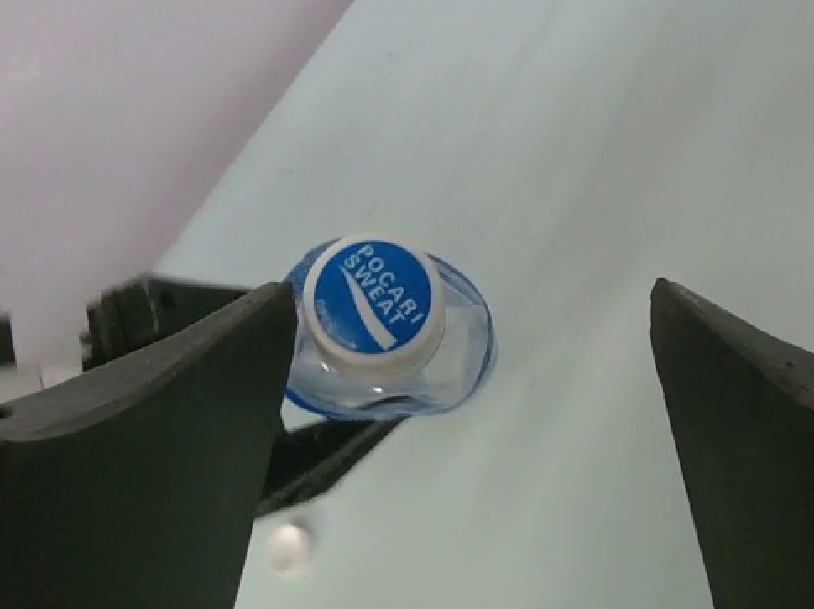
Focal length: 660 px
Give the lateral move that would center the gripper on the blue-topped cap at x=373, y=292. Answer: The arm's lateral step to align the jaws with the blue-topped cap at x=373, y=292 is 2.1 cm to the left.
